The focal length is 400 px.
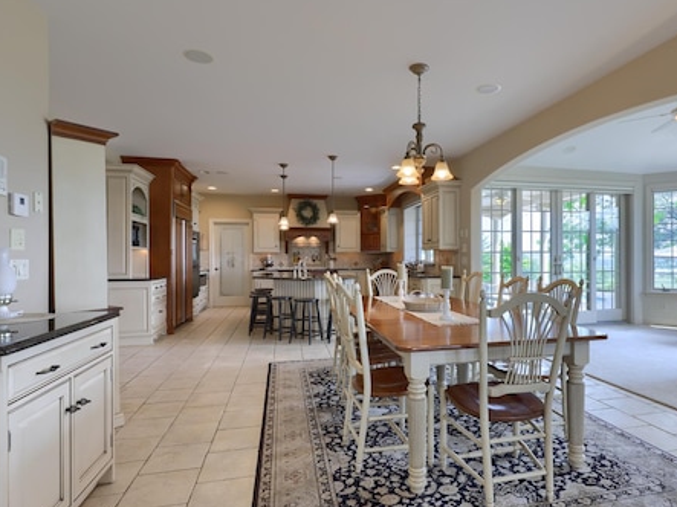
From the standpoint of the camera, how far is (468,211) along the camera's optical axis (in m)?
5.60

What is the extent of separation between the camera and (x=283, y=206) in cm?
954

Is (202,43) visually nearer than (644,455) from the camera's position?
No

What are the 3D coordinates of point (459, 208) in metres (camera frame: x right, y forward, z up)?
(1.86, 5.83, 0.69)

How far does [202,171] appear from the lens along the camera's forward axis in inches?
288

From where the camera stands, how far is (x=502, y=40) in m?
2.65

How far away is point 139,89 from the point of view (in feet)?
12.5

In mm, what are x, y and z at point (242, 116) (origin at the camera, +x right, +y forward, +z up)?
(-1005, 4433, 1480)

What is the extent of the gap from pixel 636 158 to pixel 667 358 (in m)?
2.98

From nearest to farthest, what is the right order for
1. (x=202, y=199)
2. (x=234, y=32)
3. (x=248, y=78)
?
(x=234, y=32) < (x=248, y=78) < (x=202, y=199)

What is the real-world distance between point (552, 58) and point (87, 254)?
11.8ft

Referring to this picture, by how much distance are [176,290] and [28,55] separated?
4.75 metres

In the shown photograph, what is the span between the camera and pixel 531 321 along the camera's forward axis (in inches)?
73.1

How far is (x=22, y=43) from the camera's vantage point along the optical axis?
2.45 metres

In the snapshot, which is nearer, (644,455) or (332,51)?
(644,455)

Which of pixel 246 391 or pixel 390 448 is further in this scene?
pixel 246 391

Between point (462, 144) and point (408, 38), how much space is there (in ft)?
9.31

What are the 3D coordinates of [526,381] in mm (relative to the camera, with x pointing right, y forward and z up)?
(969, 1920, -653)

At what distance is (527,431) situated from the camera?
2.52m

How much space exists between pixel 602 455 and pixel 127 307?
18.5 ft

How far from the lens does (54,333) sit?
1654 millimetres

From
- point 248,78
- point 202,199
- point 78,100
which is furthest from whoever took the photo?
point 202,199

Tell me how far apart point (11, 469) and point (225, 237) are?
8631mm
